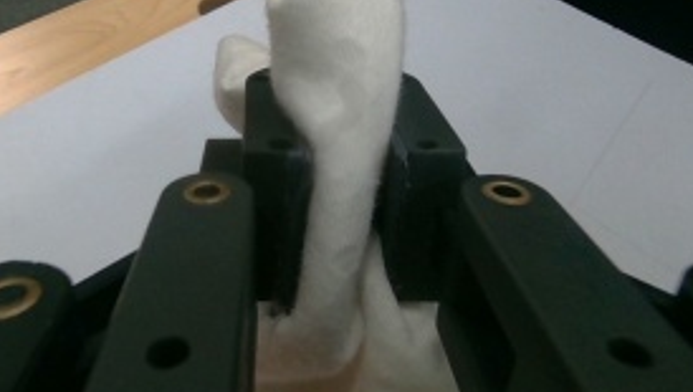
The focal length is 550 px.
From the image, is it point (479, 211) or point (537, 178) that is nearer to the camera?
point (479, 211)

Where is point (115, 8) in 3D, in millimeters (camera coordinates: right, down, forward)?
(-194, -157, 433)

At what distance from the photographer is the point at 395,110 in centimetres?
9.4

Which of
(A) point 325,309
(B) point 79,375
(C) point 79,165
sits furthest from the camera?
(C) point 79,165

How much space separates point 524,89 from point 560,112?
0.031 m

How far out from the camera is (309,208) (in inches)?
3.62

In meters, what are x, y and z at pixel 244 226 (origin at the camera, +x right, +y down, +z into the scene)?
(-0.014, 0.004, 0.073)

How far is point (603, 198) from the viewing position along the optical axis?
380 mm

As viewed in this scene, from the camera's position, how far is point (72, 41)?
39.8cm

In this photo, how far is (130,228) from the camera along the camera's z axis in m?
0.290

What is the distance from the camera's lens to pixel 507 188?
0.086 m

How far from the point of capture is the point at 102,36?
40.8cm

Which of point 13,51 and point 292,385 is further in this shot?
point 13,51

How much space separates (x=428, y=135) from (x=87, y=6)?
1.413ft

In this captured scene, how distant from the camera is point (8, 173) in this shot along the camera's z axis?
0.962ft

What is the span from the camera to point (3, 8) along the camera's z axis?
1282 mm

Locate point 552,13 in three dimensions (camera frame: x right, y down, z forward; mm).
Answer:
(191, -172, 526)

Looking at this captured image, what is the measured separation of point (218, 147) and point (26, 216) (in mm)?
233

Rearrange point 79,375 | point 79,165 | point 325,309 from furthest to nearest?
point 79,165, point 325,309, point 79,375

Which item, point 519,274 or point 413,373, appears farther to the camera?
point 413,373

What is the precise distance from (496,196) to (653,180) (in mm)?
372

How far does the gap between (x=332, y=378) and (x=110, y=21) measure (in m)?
0.409
